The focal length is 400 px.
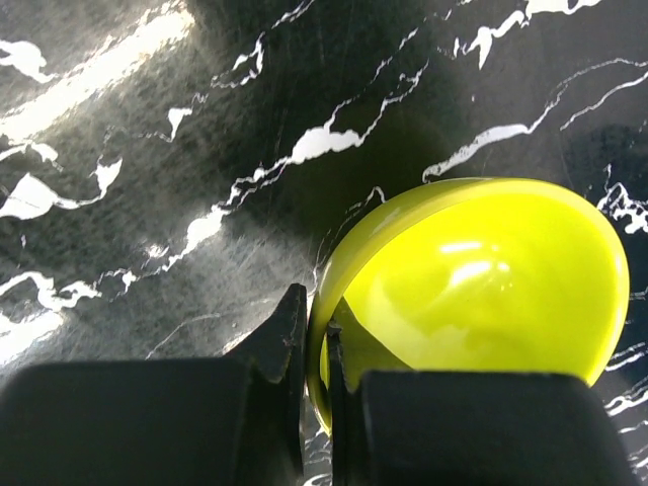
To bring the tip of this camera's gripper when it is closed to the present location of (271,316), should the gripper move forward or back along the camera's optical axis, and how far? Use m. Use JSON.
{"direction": "back", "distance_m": 0.037}

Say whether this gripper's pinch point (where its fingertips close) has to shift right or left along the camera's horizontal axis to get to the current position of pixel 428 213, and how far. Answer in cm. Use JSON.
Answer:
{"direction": "right", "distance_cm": 3.0}

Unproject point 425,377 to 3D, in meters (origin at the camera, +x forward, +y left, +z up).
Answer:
(0.036, -0.009, -0.012)

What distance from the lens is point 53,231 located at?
15.0cm

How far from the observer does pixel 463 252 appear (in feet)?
0.527

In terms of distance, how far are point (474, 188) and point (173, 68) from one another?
10.5cm

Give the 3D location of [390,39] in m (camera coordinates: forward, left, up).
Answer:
(0.140, -0.023, 0.074)

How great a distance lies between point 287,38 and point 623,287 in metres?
0.142

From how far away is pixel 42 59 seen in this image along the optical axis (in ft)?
0.408

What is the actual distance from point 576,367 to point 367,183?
0.107 m

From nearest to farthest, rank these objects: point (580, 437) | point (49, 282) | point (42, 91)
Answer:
1. point (580, 437)
2. point (42, 91)
3. point (49, 282)

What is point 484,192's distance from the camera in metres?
0.108

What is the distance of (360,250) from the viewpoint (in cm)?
11.1

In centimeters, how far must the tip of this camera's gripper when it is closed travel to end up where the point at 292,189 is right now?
4.5

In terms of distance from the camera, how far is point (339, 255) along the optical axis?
0.125m

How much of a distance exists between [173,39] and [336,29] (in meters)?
0.055

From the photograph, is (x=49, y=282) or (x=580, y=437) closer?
(x=580, y=437)

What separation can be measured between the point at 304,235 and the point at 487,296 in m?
0.082

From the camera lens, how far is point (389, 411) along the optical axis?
1.73 inches

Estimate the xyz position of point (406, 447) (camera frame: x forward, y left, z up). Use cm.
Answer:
(4.1, -0.8, -2.1)

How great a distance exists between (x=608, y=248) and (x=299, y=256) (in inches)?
4.51

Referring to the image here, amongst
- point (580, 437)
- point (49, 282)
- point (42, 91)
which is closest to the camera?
point (580, 437)

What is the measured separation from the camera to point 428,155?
16.4 centimetres

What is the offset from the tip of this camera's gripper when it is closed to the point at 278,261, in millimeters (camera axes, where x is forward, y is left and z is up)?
(25, 19, 13)

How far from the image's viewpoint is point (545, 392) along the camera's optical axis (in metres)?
0.032

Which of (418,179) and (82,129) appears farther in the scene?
(418,179)
